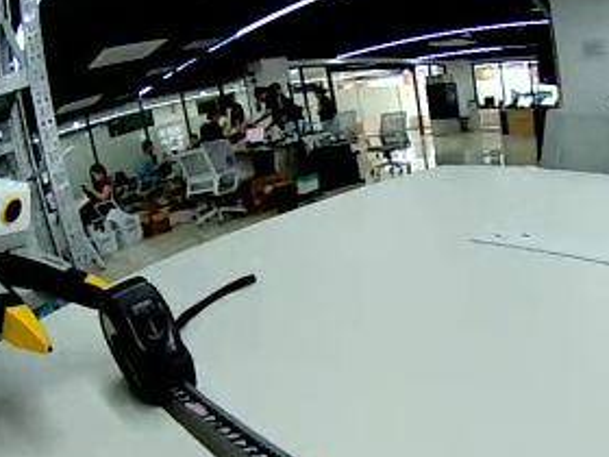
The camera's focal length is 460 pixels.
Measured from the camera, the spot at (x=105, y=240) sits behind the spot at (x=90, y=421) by 441.4 centimeters.
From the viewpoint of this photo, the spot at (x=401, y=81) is 606.2 centimeters away.
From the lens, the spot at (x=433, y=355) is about 30.0 centimeters away.
